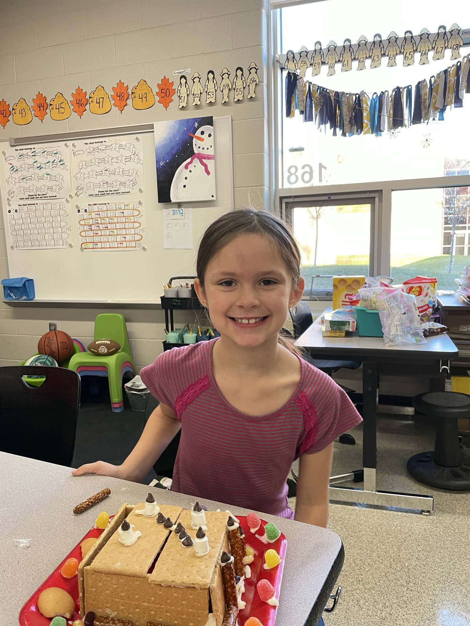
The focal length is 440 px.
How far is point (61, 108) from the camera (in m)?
3.48
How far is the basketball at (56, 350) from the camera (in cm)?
346.3
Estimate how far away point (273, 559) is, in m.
0.61
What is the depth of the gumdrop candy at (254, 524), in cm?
67.6
